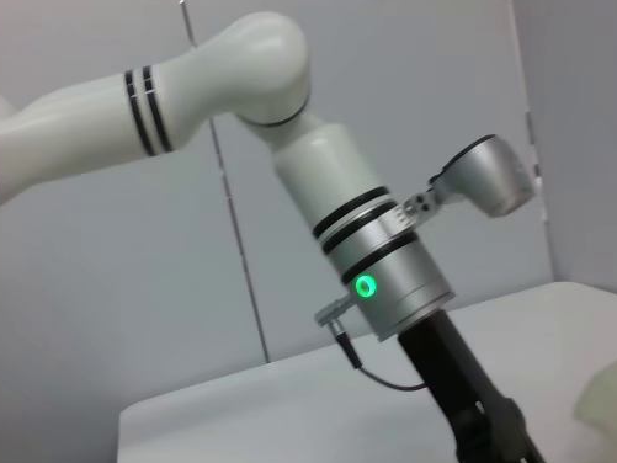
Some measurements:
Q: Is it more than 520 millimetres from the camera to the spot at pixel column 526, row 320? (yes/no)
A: yes
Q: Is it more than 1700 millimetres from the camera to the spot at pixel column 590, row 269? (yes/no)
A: no
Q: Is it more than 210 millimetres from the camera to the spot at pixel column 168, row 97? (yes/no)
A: yes
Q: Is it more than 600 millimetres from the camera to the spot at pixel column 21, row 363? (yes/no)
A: yes
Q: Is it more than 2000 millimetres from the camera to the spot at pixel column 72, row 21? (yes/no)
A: no
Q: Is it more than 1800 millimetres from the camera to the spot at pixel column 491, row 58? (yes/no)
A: no
